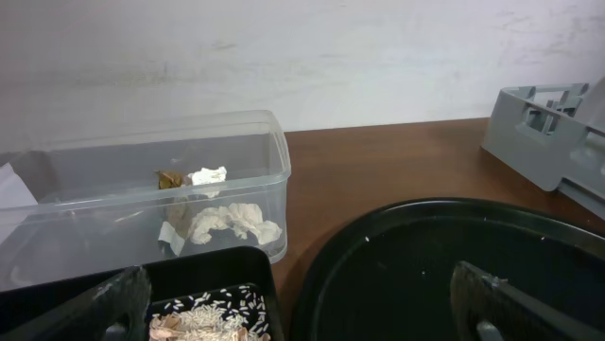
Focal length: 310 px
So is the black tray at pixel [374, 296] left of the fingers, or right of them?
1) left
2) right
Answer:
2) right
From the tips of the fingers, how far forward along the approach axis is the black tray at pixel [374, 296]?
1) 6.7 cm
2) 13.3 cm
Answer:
2) 13.3 cm
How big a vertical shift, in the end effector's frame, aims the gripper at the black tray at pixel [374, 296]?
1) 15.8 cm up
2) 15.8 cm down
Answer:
2) 15.8 cm down
